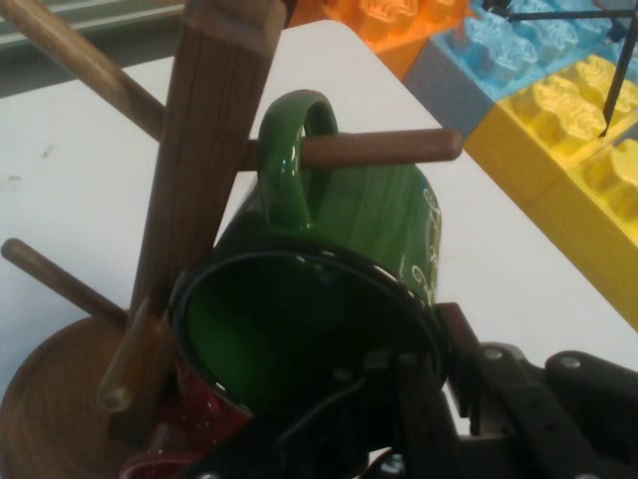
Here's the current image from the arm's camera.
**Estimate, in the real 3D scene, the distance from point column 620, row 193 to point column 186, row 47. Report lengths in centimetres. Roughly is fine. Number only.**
85

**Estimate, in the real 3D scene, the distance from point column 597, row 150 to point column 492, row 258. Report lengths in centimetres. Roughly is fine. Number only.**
47

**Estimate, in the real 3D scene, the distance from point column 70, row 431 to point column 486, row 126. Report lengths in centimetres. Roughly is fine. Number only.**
76

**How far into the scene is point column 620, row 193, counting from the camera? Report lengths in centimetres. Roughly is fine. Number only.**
86

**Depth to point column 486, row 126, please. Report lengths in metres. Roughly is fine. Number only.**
0.93

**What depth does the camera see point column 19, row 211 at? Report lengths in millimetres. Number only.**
431

